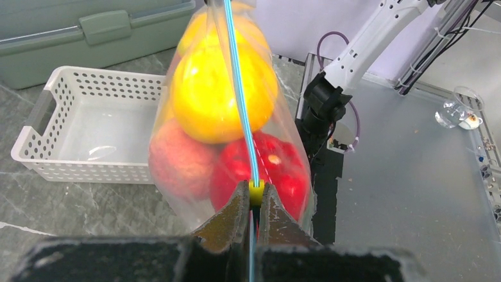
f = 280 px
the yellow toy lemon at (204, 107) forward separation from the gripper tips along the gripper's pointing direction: 5.0 cm.
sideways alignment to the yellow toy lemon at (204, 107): Left 3.5 cm.
